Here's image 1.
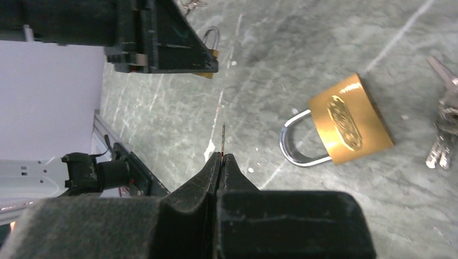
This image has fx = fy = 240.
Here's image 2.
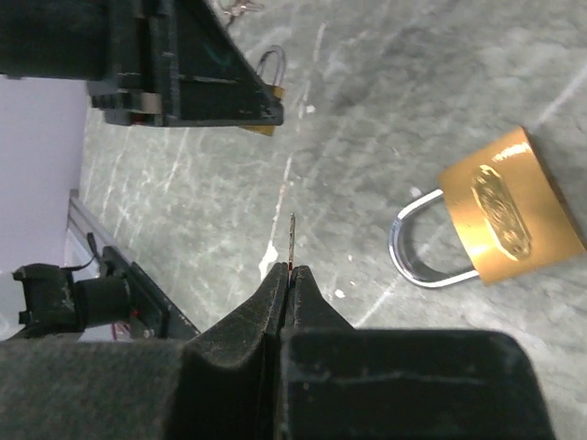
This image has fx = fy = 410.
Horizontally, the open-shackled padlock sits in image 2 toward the right.
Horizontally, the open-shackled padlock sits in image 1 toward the right.
